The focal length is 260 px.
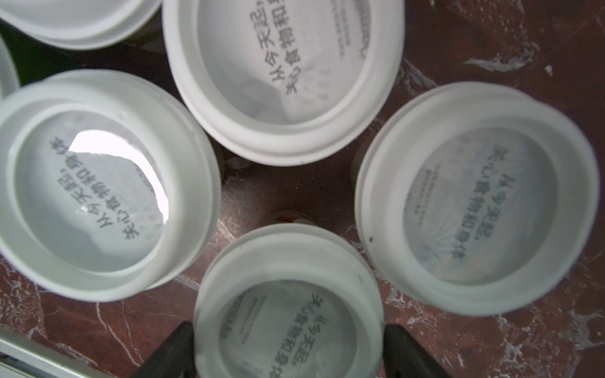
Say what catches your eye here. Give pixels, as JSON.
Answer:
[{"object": "yogurt cup", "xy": [289, 307]}]

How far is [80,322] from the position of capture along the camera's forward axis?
169 mm

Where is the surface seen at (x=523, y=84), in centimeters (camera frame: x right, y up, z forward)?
(12.4, 5.5, 15.5)

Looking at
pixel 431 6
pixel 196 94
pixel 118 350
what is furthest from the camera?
pixel 118 350

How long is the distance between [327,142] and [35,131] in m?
0.09

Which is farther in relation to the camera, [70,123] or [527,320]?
[527,320]

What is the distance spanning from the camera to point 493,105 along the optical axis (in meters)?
0.08

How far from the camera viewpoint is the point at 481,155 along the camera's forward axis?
90 mm

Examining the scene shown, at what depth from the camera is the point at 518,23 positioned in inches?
5.83

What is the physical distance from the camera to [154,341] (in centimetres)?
17.4

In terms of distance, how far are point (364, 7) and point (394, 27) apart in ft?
0.03

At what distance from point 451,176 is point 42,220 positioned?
0.455ft

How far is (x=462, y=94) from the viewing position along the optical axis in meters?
0.08

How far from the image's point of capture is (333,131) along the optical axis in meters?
0.08

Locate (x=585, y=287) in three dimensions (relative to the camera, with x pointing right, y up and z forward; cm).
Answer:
(18.5, -6.0, 18.3)

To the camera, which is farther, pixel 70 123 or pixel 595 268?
pixel 595 268

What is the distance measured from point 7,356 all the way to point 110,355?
72mm

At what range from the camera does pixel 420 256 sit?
93 millimetres
